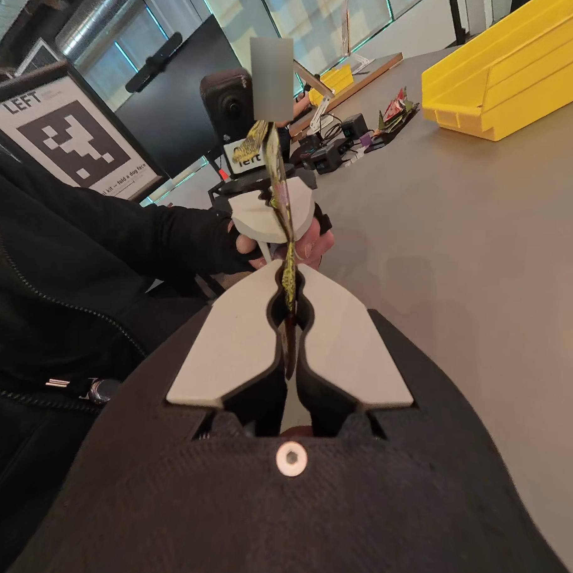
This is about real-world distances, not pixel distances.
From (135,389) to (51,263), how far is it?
0.29 meters

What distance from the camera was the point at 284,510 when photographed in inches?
1.70

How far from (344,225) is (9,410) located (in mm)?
447

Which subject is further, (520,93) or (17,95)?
(17,95)

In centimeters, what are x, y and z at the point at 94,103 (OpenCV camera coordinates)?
(-47.2, -45.1, 63.1)

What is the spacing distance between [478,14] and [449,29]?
0.36 m

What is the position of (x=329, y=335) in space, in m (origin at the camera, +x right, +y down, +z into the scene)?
(0.014, 0.016, 0.082)

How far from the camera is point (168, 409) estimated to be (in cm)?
6.2

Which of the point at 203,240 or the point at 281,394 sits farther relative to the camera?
the point at 203,240

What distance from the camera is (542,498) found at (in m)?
0.13

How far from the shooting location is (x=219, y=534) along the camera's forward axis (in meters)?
0.04

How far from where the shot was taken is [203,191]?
4453 mm

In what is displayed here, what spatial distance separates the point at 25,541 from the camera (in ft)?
0.60

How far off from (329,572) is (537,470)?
0.564 feet

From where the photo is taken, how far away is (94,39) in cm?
345.6

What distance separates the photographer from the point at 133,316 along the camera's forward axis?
28.9cm

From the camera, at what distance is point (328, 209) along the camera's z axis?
1.751ft

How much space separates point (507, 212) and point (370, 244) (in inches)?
5.99

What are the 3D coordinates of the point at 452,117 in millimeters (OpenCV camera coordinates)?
(275, -280, 411)

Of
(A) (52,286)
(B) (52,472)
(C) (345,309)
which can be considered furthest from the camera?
(A) (52,286)

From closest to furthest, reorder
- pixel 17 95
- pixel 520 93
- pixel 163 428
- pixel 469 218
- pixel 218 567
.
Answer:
1. pixel 218 567
2. pixel 163 428
3. pixel 469 218
4. pixel 520 93
5. pixel 17 95

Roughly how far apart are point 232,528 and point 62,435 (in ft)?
0.84

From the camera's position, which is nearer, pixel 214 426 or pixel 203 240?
pixel 214 426
